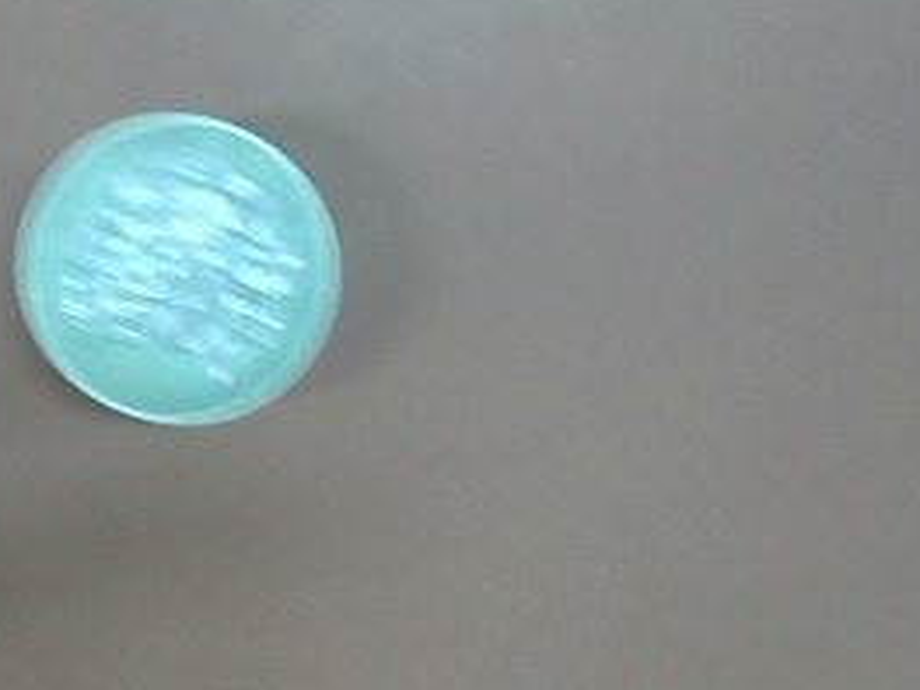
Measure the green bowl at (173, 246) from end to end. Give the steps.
Actual size ~ 14.0 cm
Endpoints: (15, 269), (337, 269)
Apparent size = 337 - 15 = 322 px
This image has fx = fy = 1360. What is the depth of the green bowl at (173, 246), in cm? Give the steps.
Depth = focal length * actual size / apparent size = 1360 * 14.0 / 322 = 59.1 cm
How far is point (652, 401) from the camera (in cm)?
65.5
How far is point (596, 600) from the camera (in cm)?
66.5
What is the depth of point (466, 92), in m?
0.64
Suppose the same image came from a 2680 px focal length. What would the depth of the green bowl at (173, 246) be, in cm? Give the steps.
Depth = focal length * actual size / apparent size = 2680 * 14.0 / 322 = 116.5 cm
